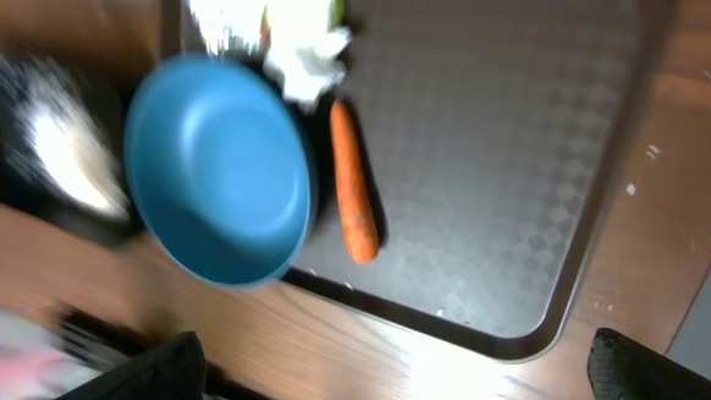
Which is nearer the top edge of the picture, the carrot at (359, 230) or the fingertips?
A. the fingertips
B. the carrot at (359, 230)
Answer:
B.
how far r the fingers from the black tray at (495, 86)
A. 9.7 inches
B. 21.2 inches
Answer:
A.
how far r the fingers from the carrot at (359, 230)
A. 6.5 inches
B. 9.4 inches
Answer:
B.
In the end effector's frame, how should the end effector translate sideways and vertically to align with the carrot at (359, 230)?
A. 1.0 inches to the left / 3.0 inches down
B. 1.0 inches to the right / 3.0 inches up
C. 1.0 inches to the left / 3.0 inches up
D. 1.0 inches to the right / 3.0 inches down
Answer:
A.
